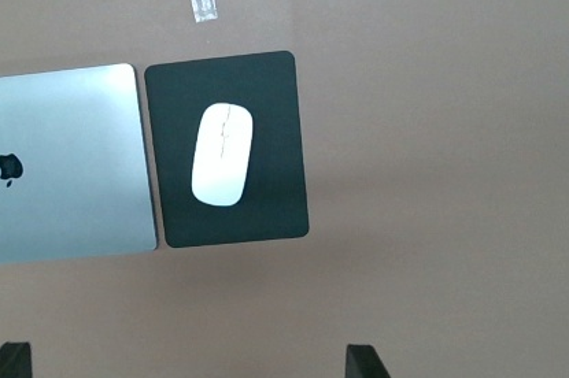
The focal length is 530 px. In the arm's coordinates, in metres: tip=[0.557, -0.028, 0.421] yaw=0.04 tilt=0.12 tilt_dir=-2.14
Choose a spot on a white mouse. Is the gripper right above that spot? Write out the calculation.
White mouse: at (221, 163)
Going straight down, the gripper lands at: (240, 142)
Error right in the picture ~ -0.021 m
Error up in the picture ~ -0.023 m
Picture right, in the arm's axes = (cos(yaw), sin(yaw)) = (cos(0.04), sin(0.04)) = (0.999, 0.040)
Picture up, in the arm's axes = (-sin(yaw), cos(yaw)) = (-0.040, 0.999)
Move = error right * picture right + error up * picture up = -0.021 * (0.999, 0.040) + (-0.023) * (-0.040, 0.999) = (-0.020, -0.024) m
Goal = tip + move = (0.557, -0.028) + (-0.020, -0.024) = (0.537, -0.052) m
Distance to move = sqrt((-0.020)**2 + (-0.024)**2) = 0.031 m
Lined up (within 0.02 m)? 0.031 >= 0.02, so no
